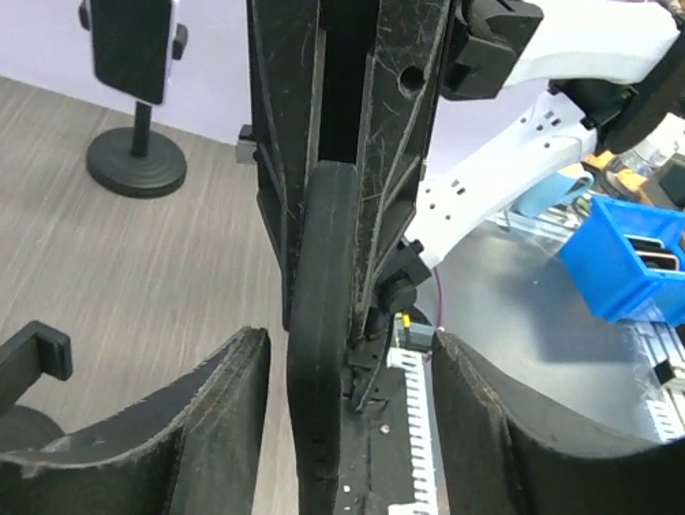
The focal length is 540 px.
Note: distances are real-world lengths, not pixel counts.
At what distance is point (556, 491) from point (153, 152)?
66.9cm

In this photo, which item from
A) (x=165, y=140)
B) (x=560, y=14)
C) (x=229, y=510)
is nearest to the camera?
(x=229, y=510)

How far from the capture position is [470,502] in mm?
94

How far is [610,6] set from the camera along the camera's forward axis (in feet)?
1.217

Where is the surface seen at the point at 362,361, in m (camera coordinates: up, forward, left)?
(-0.110, 0.566, -0.021)

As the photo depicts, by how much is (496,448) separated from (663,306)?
84.7cm

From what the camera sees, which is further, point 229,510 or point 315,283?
point 315,283

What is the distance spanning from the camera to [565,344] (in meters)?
0.715

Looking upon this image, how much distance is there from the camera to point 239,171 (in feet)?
2.350

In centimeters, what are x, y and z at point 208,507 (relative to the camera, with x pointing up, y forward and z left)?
(-3.8, 8.2, 2.1)

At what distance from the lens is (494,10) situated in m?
0.289

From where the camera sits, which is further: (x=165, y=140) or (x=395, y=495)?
(x=165, y=140)

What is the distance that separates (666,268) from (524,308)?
0.268 m

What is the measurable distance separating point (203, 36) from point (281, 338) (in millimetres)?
397

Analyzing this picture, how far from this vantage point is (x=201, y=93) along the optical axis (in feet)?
2.419

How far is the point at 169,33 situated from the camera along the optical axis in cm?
48.4

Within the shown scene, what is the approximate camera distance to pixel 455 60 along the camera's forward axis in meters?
0.279

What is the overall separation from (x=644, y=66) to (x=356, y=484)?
43.1 centimetres

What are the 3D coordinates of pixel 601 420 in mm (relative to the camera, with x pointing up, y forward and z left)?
(-202, 646, -322)

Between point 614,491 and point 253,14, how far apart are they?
161 mm

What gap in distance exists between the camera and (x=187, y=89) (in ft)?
2.409

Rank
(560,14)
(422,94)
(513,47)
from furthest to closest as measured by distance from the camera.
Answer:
(560,14), (513,47), (422,94)

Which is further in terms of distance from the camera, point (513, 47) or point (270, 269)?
point (270, 269)
